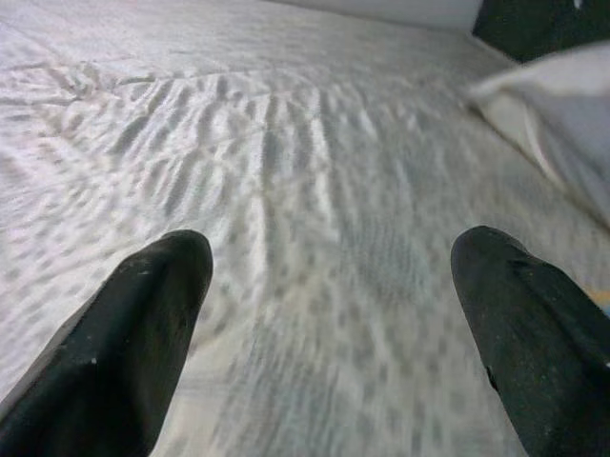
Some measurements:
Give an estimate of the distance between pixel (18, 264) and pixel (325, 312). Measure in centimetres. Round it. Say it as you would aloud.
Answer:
Twenty centimetres.
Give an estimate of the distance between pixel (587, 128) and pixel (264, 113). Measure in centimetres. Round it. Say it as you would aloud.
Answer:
Thirty-eight centimetres.
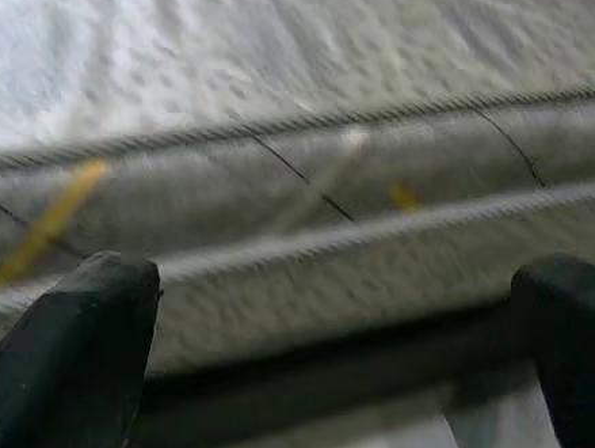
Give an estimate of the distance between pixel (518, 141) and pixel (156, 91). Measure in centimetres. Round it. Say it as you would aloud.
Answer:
Twenty-three centimetres.
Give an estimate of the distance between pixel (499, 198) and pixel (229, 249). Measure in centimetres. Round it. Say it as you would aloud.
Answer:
Nineteen centimetres.
